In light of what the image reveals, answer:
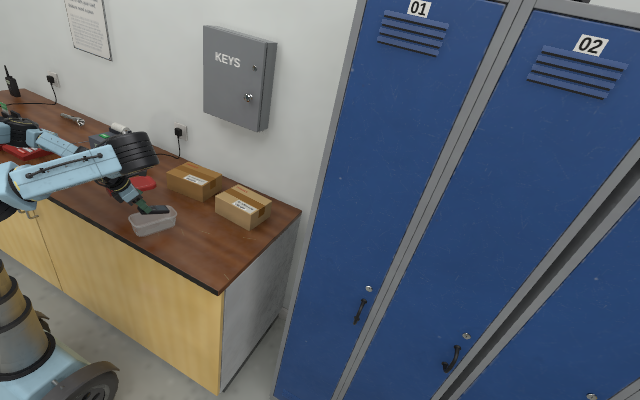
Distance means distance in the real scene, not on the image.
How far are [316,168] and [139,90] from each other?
1.097 m

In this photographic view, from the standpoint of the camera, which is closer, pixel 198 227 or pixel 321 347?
pixel 321 347

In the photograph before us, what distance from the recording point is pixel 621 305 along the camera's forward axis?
26.23 inches

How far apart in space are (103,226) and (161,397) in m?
0.905

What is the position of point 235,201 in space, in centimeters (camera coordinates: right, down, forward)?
(-36.7, 0.7, 131.4)

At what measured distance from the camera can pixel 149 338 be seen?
148.2 cm

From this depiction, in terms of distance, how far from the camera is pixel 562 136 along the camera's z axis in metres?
0.584

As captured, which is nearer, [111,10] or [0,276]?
[0,276]

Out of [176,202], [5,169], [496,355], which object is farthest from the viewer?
[176,202]

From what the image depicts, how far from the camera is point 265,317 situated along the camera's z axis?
1.654m

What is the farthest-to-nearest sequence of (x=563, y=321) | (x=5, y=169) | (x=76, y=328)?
(x=76, y=328) > (x=563, y=321) > (x=5, y=169)

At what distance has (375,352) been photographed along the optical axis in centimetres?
105.8

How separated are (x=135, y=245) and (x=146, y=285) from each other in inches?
9.42

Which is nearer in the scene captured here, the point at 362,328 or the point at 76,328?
the point at 362,328

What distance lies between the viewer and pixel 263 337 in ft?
5.945

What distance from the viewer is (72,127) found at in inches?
69.33

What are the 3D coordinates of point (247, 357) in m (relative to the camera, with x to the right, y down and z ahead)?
(-0.400, 0.868, 1.667)

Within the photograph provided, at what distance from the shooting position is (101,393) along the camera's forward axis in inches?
50.80

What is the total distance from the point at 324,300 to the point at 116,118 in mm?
1685

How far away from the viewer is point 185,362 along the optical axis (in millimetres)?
1423

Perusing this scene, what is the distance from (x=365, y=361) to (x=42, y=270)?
6.075 feet

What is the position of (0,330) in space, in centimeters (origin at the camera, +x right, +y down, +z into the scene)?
(-104.6, 42.7, 99.0)

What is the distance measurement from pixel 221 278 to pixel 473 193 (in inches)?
33.22
